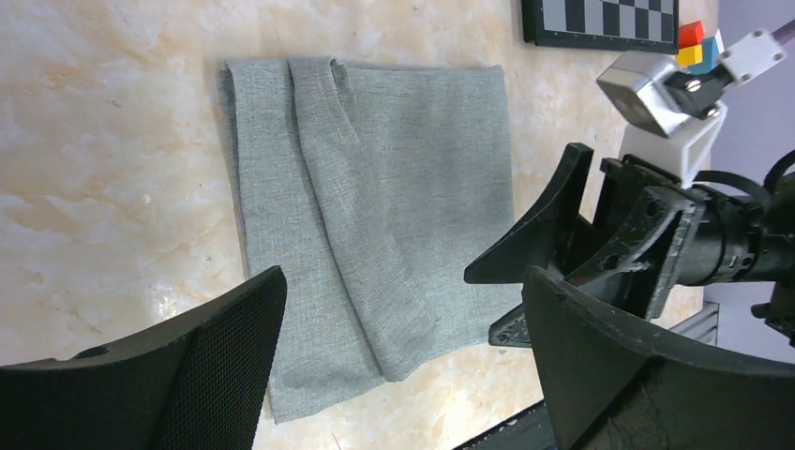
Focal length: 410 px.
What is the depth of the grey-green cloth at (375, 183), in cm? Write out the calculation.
Actual span ~ 24.3 cm
Edge pixels: (359, 64), (403, 379)
Span in the image = sqrt((403 - 359)**2 + (379 - 64)**2) = 318 px
Depth = focal length * actual span / span in the image = 410 * 24.3 / 318 = 31.3 cm
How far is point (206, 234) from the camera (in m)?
0.248
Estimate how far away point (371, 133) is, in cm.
30.9
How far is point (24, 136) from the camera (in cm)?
19.7
